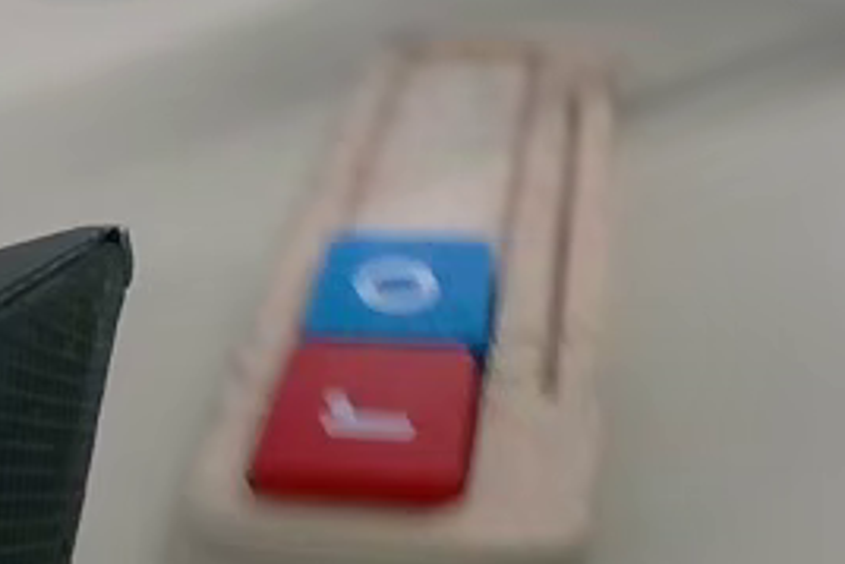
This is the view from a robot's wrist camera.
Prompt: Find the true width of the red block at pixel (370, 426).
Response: About 3.1 centimeters

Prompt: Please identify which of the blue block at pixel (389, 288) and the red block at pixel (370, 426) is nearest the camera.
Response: The red block

